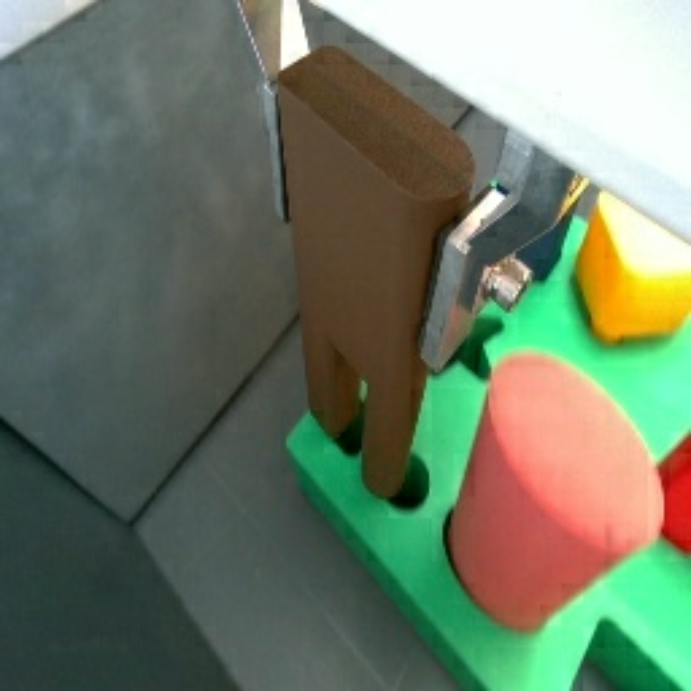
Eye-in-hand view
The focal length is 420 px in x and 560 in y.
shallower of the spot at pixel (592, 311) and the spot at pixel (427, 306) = spot at pixel (427, 306)
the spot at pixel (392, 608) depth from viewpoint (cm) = 24.6
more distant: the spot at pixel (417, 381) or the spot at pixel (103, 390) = spot at pixel (103, 390)
